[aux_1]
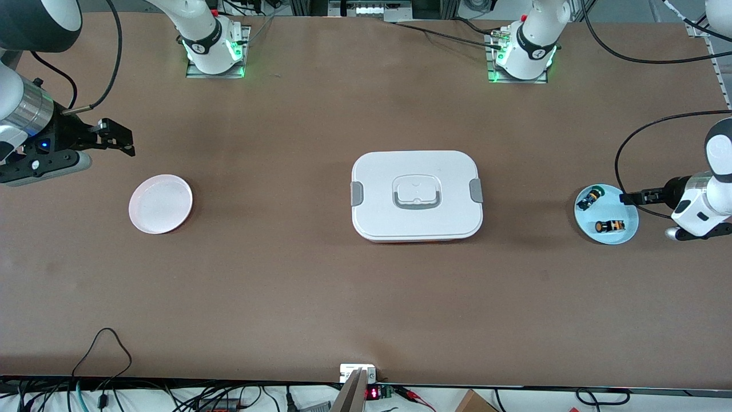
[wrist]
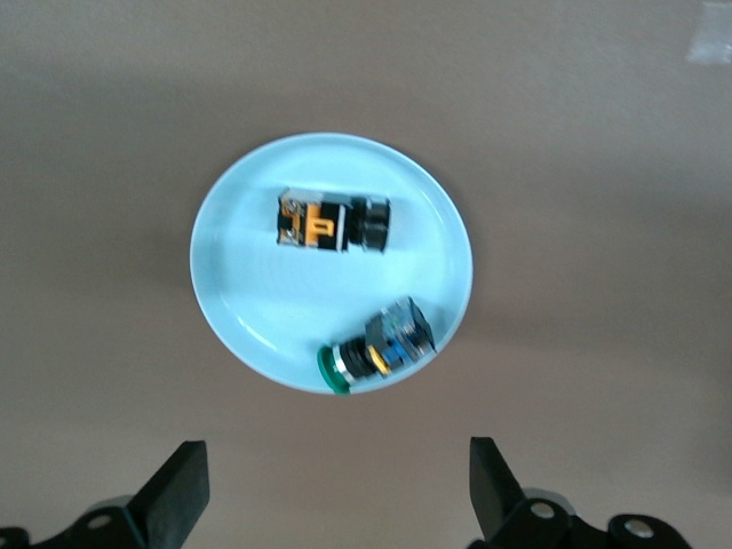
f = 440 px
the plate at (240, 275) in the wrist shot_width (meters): 0.186
